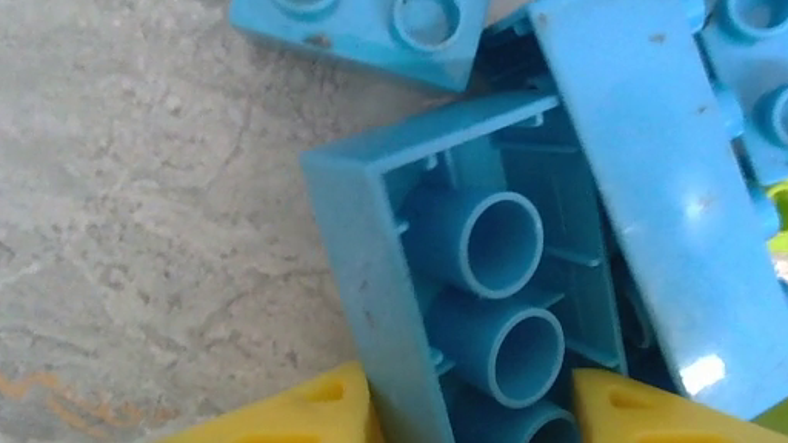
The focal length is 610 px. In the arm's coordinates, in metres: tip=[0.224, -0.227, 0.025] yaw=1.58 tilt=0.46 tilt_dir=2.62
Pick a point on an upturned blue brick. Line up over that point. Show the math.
Upturned blue brick: at (493, 314)
Spot straight below the gripper: (479, 403)
Offset right in the image ≈ -0.003 m
Offset up in the image ≈ 0.019 m
Image right, in the arm's axes = (cos(yaw), sin(yaw)) = (cos(1.58), sin(1.58)) = (-0.009, 1.000)
Image up, in the arm's axes = (-sin(yaw), cos(yaw)) = (-1.000, -0.009)
Move = offset right × image right + offset up × image up = -0.003 × (-0.009, 1.000) + 0.019 × (-1.000, -0.009) = (-0.019, -0.003) m
Goal = tip + move = (0.224, -0.227) + (-0.019, -0.003) = (0.205, -0.230) m
Length of the move = √((-0.019)² + (-0.003)²) = 0.019 m
Lined up to begin with (within 0.02 m)? 0.019 < 0.02, so yes
